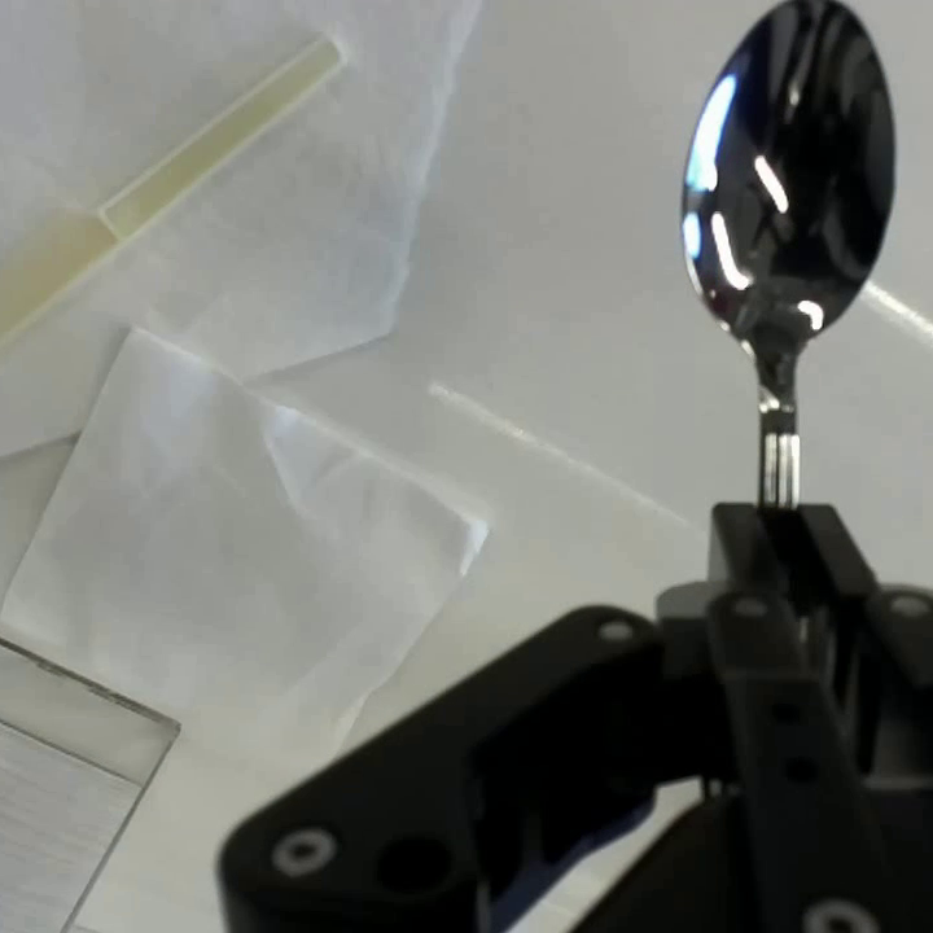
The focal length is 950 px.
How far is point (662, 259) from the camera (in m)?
0.28
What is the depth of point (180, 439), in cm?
29.5
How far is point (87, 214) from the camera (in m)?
0.27
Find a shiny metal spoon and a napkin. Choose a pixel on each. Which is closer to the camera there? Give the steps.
Shiny metal spoon: pixel (789, 176), depth ≈ 15.7 cm
Napkin: pixel (242, 568), depth ≈ 31.3 cm
Depths: 15.7 < 31.3
Answer: shiny metal spoon
